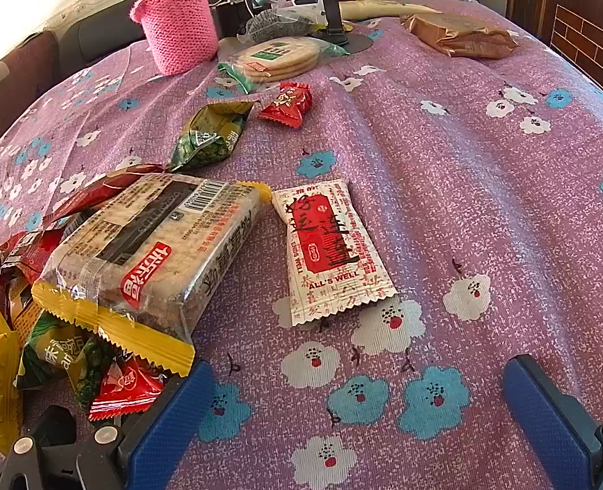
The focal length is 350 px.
Q1. How much further away from here is the spot at (221, 52) than the spot at (456, 94)?
Options: 141 millimeters | 17 millimeters | 35 millimeters | 70 millimeters
A1. 141 millimeters

Q2. Distance of the spot at (404, 95) from the lens?
Options: 209 millimeters | 140 millimeters | 312 millimeters
A2. 209 millimeters

Q3. The spot at (556, 308) nearer to the lens than the spot at (517, 443)?
Options: Yes | No
A3. No

